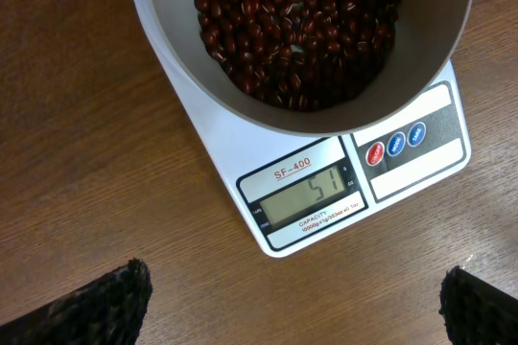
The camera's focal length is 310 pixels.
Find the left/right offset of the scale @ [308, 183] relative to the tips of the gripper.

0.4 centimetres right

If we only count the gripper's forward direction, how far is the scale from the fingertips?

9.8 centimetres

